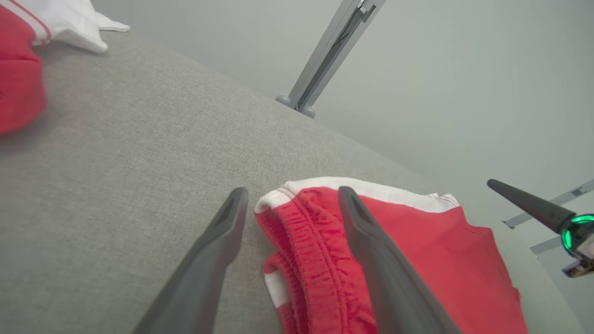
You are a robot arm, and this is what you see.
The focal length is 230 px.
Depth-wise, how much farther is pixel x=189, y=95 than pixel x=420, y=314? I need it in meters.
0.164 m

Depth-wise, how much farther is pixel x=502, y=165 than pixel x=510, y=84? I need it in meters.
0.180 m

Depth-wise, how much farther is pixel x=148, y=56 than pixel x=125, y=93? I need it in meters.
0.051 m

What's the range from the camera to pixel x=415, y=230? I need it in meters.
0.222 m

